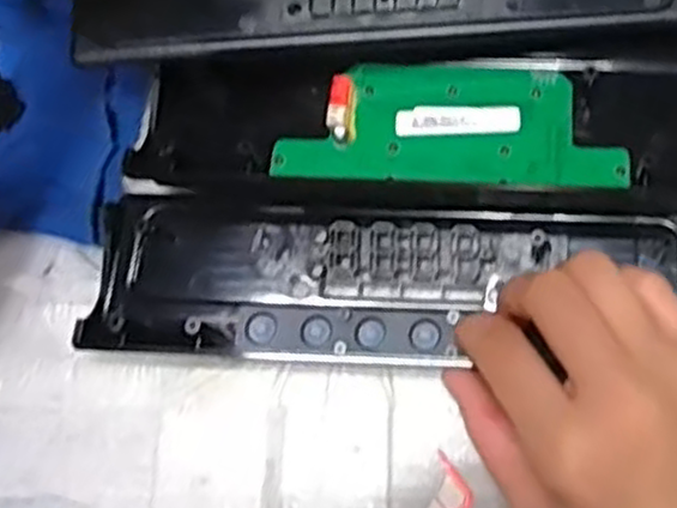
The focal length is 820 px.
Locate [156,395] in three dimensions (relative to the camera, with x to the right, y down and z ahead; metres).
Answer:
(-0.069, 0.054, 0.353)

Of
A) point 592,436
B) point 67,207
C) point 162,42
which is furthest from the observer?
point 67,207

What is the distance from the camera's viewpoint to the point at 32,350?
14.35 inches

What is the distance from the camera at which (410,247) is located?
13.45 inches

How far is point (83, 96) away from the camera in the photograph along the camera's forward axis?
1.262 feet

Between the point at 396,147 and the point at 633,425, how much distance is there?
13.8 centimetres

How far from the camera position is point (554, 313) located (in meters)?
0.271

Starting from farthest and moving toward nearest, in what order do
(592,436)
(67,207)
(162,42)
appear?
(67,207) > (162,42) > (592,436)

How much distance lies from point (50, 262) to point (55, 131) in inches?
2.29

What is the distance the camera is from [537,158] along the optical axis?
1.013ft

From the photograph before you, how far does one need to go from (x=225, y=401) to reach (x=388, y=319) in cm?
7.2

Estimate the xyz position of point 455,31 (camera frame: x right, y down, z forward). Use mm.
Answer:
(47, -88, 313)

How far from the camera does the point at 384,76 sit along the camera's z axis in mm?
333

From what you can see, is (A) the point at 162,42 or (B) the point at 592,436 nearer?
(B) the point at 592,436

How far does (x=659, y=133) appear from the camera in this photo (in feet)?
1.021

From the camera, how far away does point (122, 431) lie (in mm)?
351

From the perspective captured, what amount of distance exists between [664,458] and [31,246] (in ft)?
0.901

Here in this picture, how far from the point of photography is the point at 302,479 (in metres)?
0.336

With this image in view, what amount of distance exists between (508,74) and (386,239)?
0.085m

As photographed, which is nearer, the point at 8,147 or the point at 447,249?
the point at 447,249

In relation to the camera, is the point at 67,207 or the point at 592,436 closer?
the point at 592,436

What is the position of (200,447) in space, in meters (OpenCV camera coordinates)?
(-0.050, 0.073, 0.346)

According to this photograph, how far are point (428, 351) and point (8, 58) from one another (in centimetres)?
23.9
